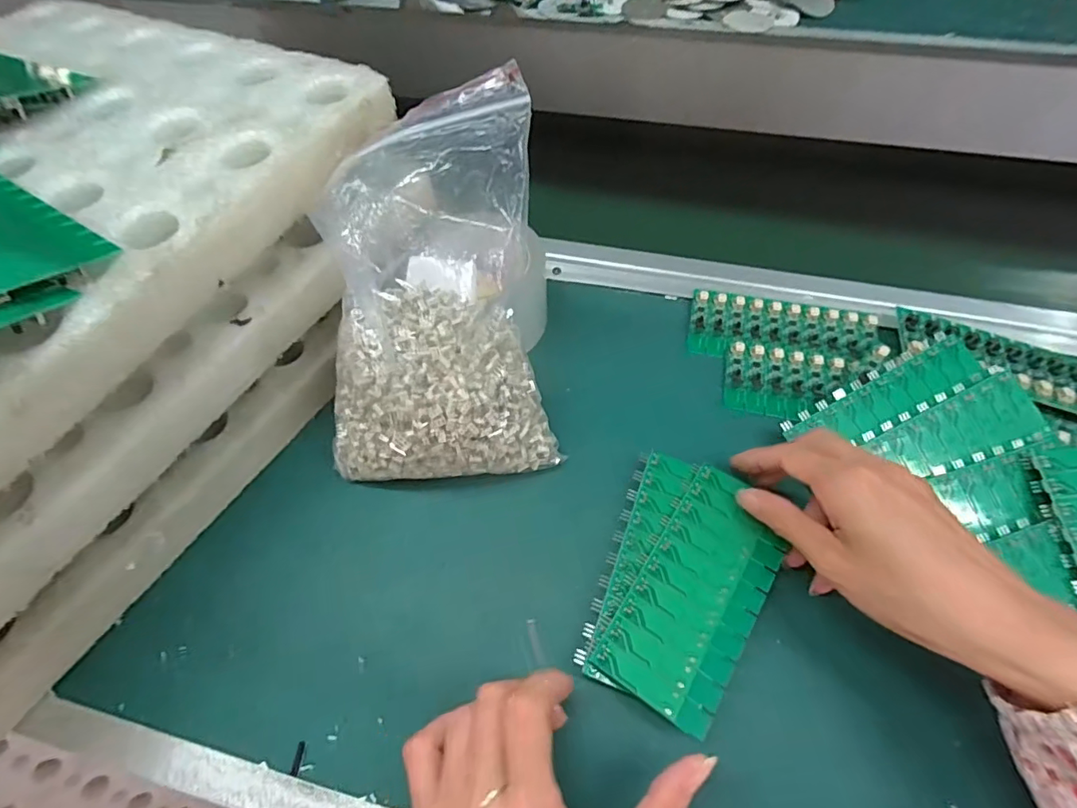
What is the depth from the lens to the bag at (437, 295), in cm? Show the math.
Opposite edges: (424, 100), (458, 478)
Actual size across the line of sight ≈ 22.7 cm
Size in pixels = √((458 - 424)² + (478 - 100)²) = 380 px
Focal length ≈ 510 px
Distance = focal length × actual size / size in pixels = 510 × 22.7 / 380 = 30.5 cm
